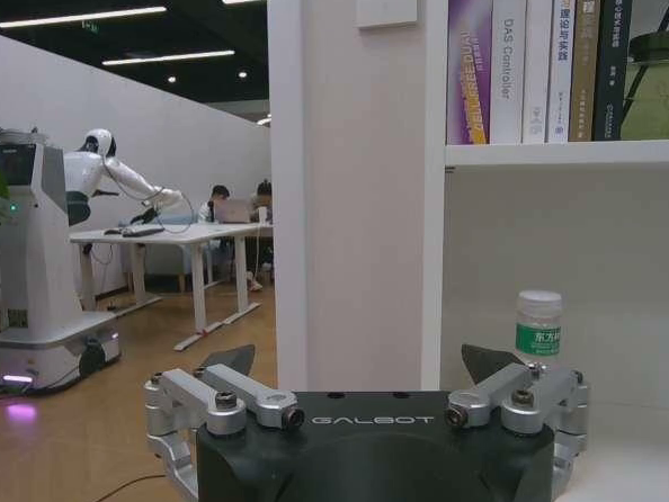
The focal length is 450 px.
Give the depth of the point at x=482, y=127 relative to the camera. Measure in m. about 0.448 meters
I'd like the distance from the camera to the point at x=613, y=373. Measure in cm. about 61.8 centimeters
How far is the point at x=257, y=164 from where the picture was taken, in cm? about 689.3 centimeters
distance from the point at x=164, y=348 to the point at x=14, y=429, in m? about 1.029 meters
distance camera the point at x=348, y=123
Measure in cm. about 66.9 centimeters
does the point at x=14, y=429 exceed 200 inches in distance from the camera nope
